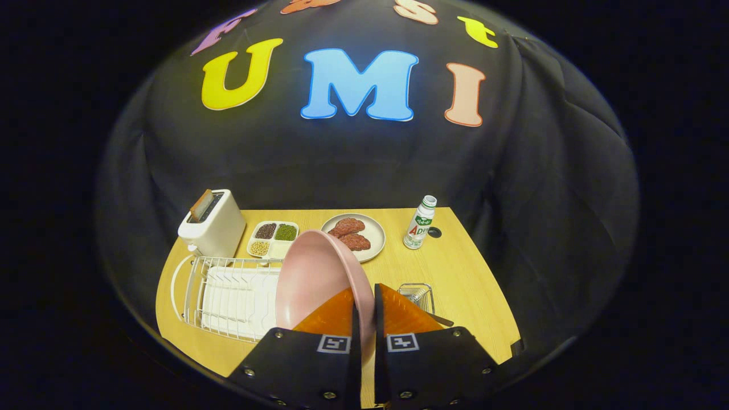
Going by depth from the camera, is the wooden table seen at column 466, row 267 the nearer one relative to the pink plate seen at column 319, row 280? Reply YES or NO. -> NO
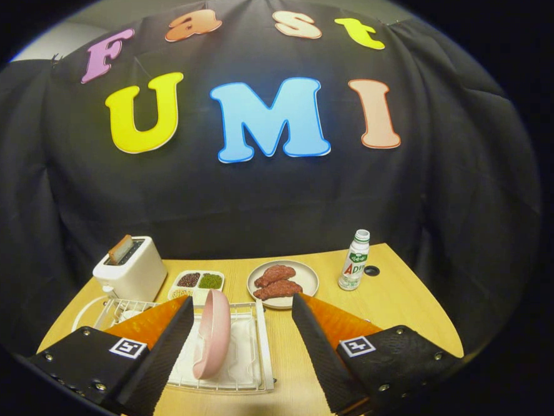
Going by depth from the camera, is the cream-white toaster seen at column 131, row 272 the nearer one relative to the small white tray seen at column 193, row 282? Reply YES or NO. -> YES
